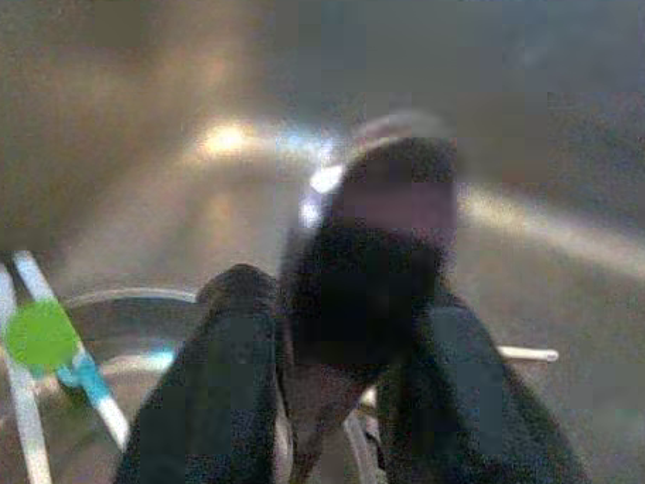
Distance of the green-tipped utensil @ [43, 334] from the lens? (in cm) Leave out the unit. 20.0
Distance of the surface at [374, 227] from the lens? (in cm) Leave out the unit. 6.7
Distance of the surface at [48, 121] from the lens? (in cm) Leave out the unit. 20.7
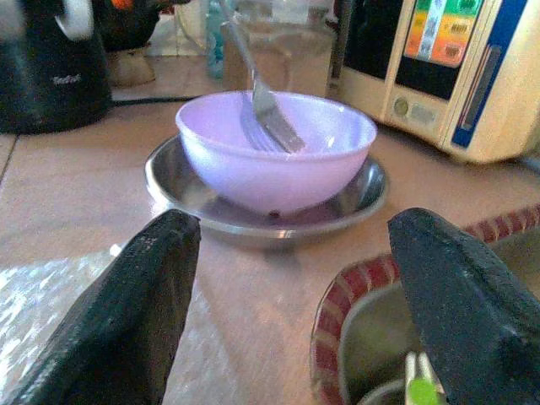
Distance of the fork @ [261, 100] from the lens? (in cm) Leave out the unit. 30.8
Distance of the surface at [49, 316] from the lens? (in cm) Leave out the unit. 16.9
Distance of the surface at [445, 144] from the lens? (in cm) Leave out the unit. 33.4
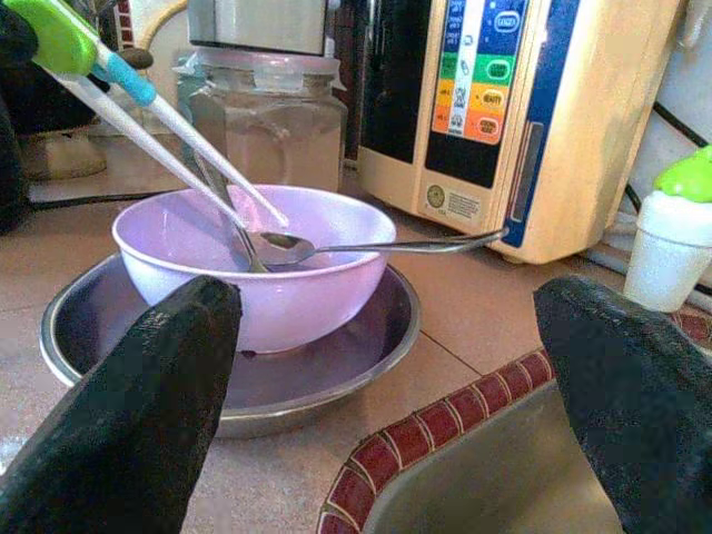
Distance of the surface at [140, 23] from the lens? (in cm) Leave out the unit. 68.2
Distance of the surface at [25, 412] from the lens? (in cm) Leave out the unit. 19.4
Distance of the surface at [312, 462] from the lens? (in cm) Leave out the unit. 18.0
